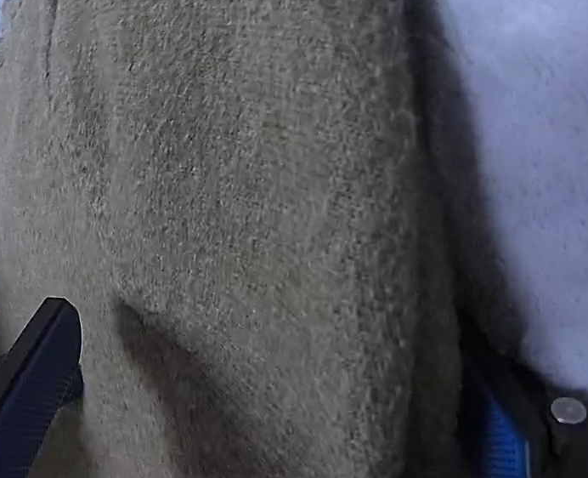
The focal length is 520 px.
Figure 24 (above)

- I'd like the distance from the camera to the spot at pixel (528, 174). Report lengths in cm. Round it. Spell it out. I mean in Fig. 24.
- seven centimetres
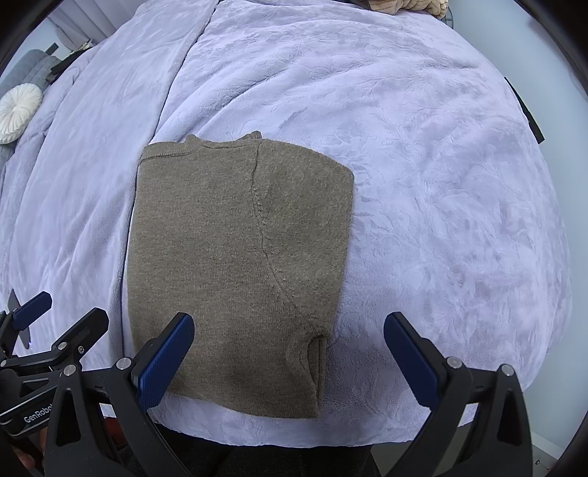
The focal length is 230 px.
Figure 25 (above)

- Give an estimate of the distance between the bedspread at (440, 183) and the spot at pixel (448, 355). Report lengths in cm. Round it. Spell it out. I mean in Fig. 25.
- twenty centimetres
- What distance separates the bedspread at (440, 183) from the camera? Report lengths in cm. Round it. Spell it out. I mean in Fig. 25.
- twenty-one centimetres
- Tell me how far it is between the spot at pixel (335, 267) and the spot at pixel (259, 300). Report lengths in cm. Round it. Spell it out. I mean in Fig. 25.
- seven centimetres
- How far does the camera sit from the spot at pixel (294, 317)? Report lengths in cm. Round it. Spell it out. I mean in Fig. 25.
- eighteen centimetres
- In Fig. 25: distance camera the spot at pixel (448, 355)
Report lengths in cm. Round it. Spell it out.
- eighteen centimetres
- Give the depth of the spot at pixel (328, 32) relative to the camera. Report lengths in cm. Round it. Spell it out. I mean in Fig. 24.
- seven centimetres
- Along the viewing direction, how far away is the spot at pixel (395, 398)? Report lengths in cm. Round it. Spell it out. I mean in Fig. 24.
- seven centimetres
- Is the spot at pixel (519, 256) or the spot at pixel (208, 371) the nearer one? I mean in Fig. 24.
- the spot at pixel (519, 256)
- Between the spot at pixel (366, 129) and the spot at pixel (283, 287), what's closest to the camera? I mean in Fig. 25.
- the spot at pixel (283, 287)
